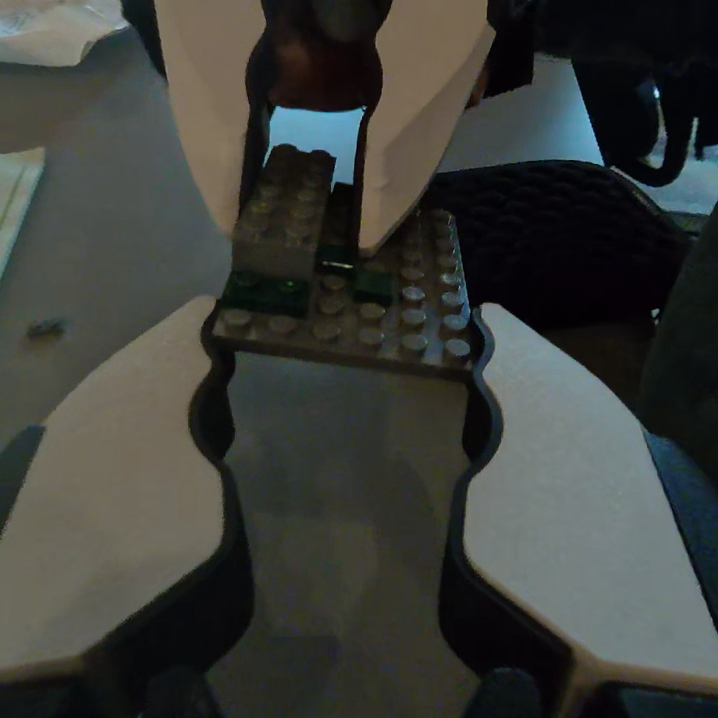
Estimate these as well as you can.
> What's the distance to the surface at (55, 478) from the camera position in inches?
About 3.2 inches.
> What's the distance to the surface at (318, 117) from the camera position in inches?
About 18.0 inches.
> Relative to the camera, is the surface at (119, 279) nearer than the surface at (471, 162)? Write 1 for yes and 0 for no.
1
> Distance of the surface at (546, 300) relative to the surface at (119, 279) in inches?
About 8.5 inches.
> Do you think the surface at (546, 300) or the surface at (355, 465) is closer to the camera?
The surface at (355, 465).
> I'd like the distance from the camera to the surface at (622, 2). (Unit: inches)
About 11.2 inches.
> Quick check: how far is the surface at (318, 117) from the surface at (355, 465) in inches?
About 11.8 inches.
